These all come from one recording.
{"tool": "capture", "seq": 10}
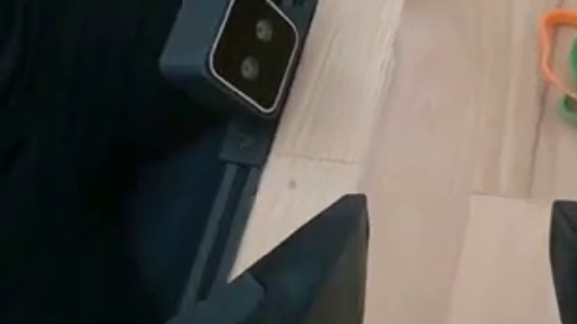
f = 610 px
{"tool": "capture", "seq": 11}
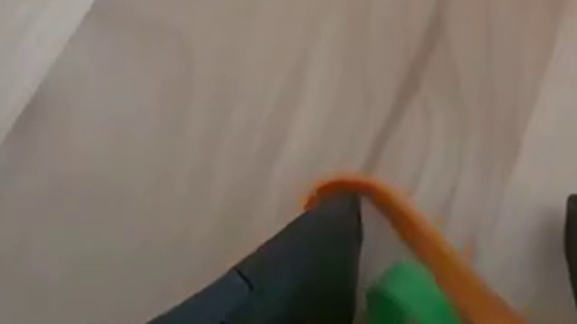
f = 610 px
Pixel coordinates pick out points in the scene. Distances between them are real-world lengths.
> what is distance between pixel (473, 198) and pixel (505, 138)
roughly 13mm
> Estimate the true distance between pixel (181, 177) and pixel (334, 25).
roughly 42mm
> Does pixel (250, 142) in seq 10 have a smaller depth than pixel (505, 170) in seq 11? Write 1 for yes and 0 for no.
0
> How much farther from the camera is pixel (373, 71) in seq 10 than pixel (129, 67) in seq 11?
127mm
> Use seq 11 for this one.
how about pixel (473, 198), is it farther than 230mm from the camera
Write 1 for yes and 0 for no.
0
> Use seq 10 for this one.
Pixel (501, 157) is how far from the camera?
roughly 213mm
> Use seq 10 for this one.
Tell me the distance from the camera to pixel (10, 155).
roughly 606mm
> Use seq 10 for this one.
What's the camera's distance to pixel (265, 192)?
roughly 259mm
